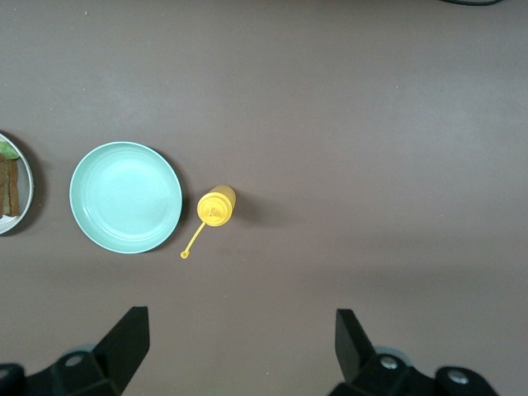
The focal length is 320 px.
Lining up the fingers on the yellow squeeze bottle means moving them 2.1 inches left and 0.7 inches up.
In camera coordinates, the yellow squeeze bottle has a depth of 17.0 inches.
